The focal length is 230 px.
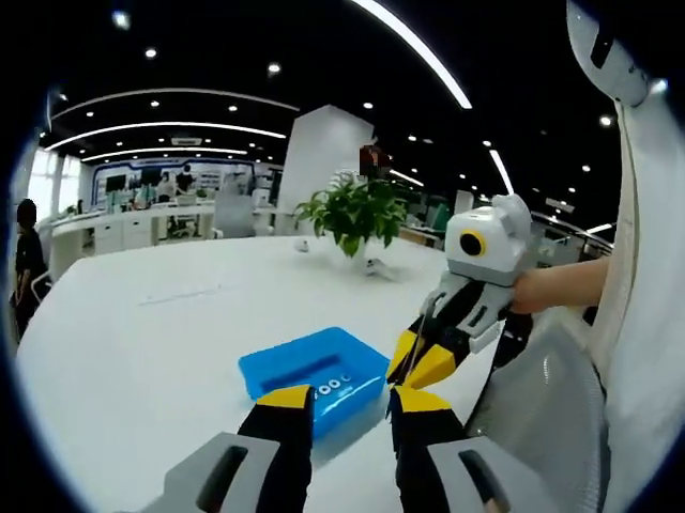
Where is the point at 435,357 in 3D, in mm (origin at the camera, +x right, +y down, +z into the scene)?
(63, 62, 161)

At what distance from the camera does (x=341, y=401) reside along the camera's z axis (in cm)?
21.0

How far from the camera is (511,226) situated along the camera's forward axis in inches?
6.36

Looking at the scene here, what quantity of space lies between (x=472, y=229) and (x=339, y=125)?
3.267m

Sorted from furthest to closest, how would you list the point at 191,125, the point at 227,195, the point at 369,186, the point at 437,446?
the point at 191,125 → the point at 227,195 → the point at 369,186 → the point at 437,446

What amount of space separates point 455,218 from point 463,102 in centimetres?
251.9

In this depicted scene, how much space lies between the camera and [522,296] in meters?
0.184

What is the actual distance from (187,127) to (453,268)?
551.0cm

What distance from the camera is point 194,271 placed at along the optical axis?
554 mm

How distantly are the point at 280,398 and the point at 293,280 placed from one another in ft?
1.860

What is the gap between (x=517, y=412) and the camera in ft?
0.698

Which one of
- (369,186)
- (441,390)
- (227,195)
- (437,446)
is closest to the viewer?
(437,446)

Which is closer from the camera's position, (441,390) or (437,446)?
(437,446)

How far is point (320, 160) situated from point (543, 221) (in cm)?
490.1

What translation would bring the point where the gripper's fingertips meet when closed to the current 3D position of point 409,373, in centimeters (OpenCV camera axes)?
(4.1, 2.0, 5.4)

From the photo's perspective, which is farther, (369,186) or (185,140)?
(185,140)

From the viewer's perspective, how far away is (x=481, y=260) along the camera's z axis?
0.180m

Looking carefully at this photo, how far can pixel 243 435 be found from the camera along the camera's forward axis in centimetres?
5.7

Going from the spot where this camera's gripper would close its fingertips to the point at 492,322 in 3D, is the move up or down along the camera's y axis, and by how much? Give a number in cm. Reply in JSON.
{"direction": "up", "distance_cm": 2.2}

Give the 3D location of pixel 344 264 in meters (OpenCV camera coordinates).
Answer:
(-0.040, -0.049, 0.848)

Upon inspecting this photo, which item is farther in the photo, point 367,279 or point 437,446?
point 367,279

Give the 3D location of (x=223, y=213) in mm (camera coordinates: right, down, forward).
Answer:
(-1260, -618, 1835)

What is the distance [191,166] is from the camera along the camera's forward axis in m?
3.548

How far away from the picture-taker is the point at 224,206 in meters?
1.844

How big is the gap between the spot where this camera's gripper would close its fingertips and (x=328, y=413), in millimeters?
116

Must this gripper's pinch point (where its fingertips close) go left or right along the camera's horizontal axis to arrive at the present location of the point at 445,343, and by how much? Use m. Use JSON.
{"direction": "right", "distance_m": 0.069}

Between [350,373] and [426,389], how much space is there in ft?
0.398
